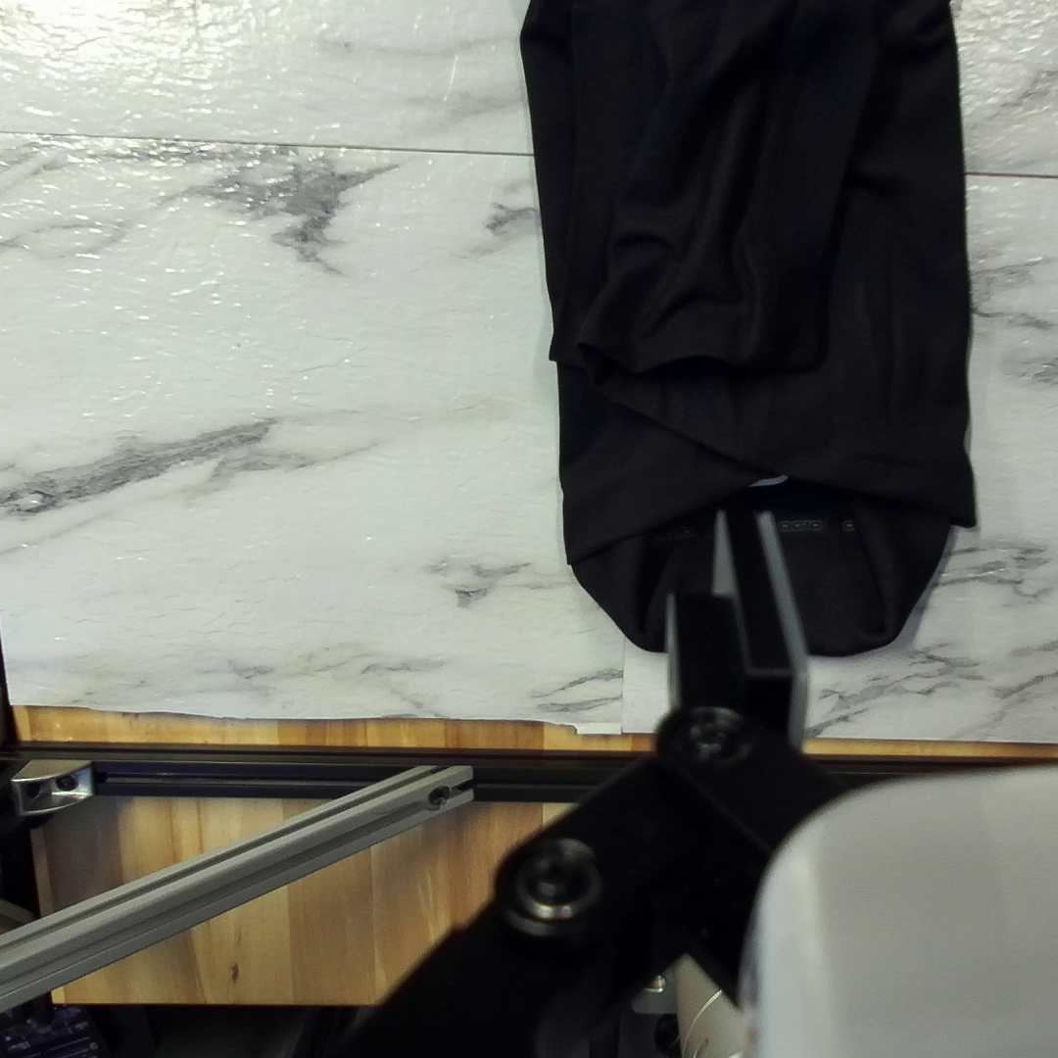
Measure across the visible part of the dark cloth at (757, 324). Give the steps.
Real size ≈ 18.7 cm
Endpoints: (553, 332), (968, 316)
Size in the image = √((968 − 553)² + (332 − 316)²) = 415 px
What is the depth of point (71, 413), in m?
0.48
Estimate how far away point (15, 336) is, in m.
0.47
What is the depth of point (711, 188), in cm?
42.1
